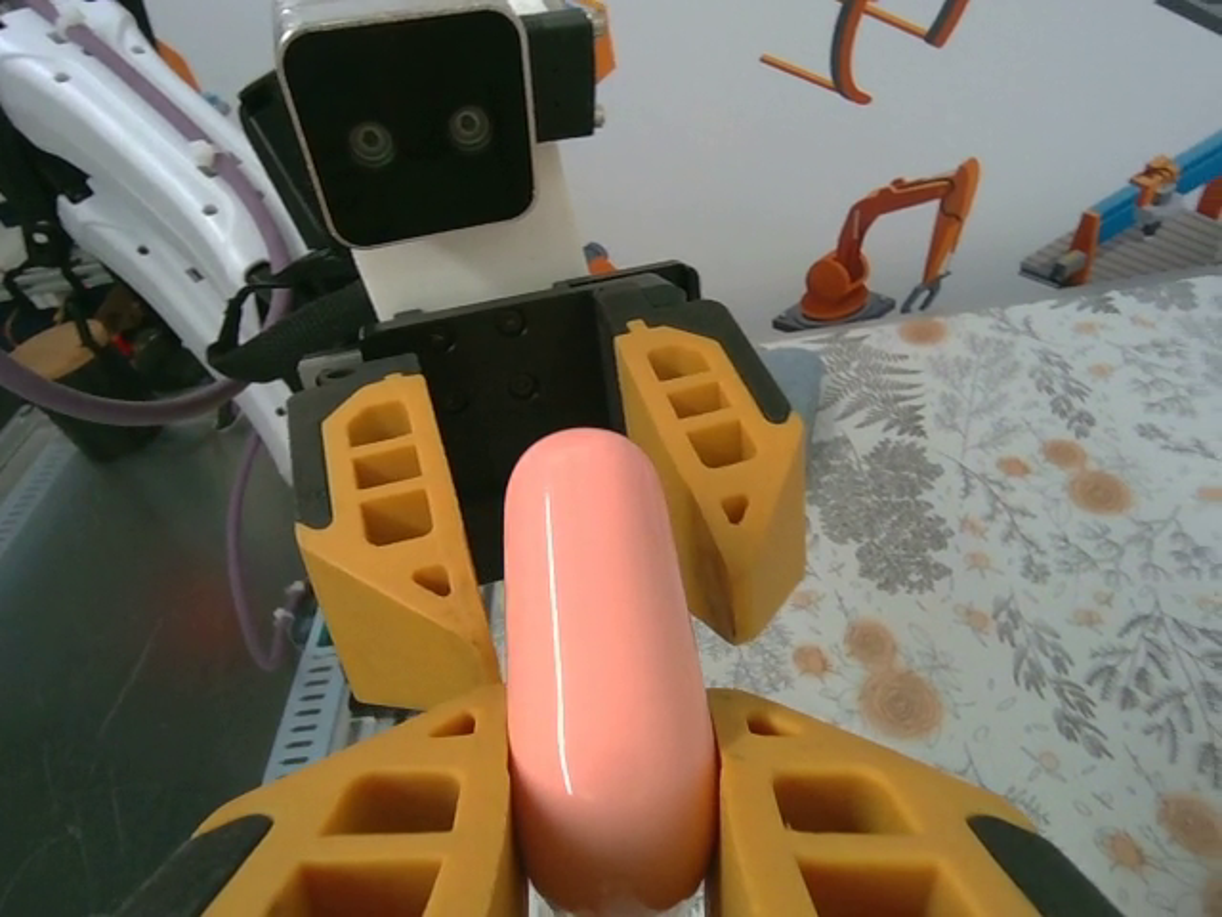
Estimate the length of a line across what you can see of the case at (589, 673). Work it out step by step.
Actual span ≈ 2.0 cm
Opposite edges: (505, 679), (699, 666)
Span in the image = sqrt((699 - 505)^2 + (679 - 666)^2) = 194 px
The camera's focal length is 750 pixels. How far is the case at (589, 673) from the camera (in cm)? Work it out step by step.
Depth = focal length * actual span / span in the image = 750 * 2.0 / 194 = 7.7 cm
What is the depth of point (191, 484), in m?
0.702
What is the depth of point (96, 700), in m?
0.541
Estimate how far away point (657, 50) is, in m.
0.605
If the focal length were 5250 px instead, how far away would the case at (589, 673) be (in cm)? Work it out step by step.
Depth = focal length * actual span / span in the image = 5250 * 2.0 / 194 = 54.1 cm
